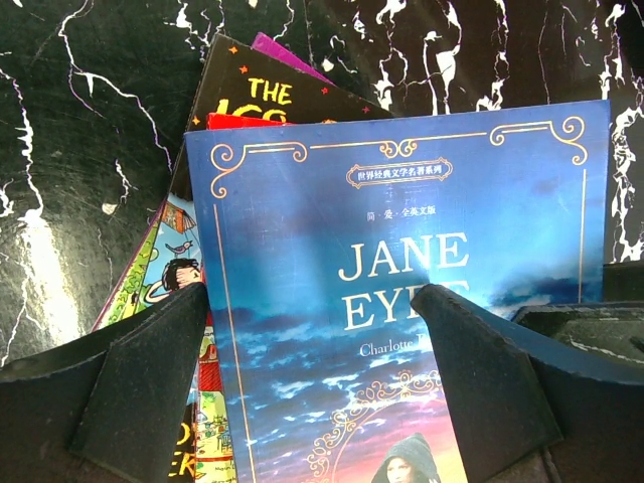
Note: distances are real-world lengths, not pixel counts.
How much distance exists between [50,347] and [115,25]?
0.154m

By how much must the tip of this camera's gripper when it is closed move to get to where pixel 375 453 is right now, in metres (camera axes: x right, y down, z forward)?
(0.023, 0.063, 0.005)

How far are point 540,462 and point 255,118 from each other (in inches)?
5.90

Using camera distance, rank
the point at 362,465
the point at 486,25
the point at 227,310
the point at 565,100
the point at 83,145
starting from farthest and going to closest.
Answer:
the point at 565,100
the point at 486,25
the point at 83,145
the point at 362,465
the point at 227,310

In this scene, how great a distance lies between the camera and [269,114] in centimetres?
16.8

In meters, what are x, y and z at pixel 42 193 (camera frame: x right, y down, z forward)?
(-0.128, -0.023, 0.177)

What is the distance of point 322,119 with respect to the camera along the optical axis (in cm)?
17.6

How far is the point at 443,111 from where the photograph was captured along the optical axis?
24.5 cm

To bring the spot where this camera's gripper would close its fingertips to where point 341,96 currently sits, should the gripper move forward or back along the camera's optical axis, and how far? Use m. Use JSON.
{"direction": "forward", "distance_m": 0.028}

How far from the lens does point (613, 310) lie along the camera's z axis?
0.122m

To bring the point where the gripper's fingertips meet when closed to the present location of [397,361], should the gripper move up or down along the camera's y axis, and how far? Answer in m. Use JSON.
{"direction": "down", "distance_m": 0.025}

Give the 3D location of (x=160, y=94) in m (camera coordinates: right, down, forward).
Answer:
(-0.079, -0.073, 0.188)

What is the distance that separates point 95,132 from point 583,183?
20.7 cm

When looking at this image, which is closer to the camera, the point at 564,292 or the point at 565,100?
the point at 564,292

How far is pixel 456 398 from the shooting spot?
0.389 ft

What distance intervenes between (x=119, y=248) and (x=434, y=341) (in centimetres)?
15.2

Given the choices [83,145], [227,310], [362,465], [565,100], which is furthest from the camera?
[565,100]

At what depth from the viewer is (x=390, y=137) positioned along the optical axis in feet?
0.443

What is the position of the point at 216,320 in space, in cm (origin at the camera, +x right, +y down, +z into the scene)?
(-3.6, 2.5, 13.2)

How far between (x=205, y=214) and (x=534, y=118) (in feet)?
0.392

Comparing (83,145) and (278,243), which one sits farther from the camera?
(83,145)

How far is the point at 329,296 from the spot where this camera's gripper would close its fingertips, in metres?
0.010

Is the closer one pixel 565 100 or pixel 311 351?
pixel 311 351

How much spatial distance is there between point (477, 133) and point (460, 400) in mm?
90

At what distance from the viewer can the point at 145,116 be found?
187 mm

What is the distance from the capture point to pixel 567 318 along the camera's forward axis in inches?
5.09

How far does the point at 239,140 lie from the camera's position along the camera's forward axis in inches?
4.89
